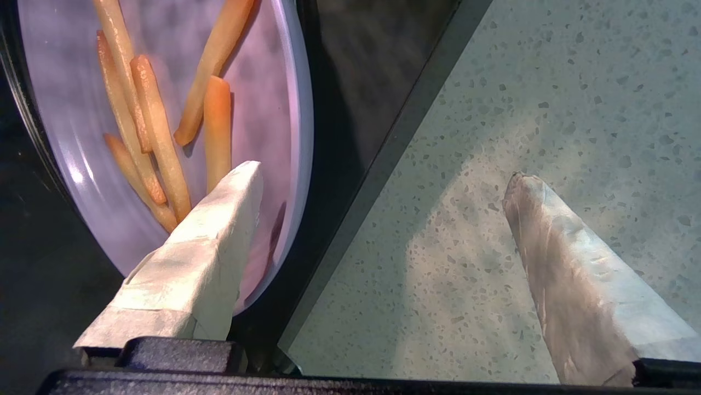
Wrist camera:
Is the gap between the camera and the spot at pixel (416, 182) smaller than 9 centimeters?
No.

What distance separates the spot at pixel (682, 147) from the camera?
Approximately 13.5 centimeters.

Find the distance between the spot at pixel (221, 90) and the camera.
Approximately 15.2 centimeters.

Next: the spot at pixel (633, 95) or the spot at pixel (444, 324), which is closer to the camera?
The spot at pixel (633, 95).

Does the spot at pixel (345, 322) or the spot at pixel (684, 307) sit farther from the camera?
The spot at pixel (345, 322).

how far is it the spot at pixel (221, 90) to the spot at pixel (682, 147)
Approximately 18.6 centimeters.

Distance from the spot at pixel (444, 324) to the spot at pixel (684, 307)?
Approximately 11.1 centimeters.

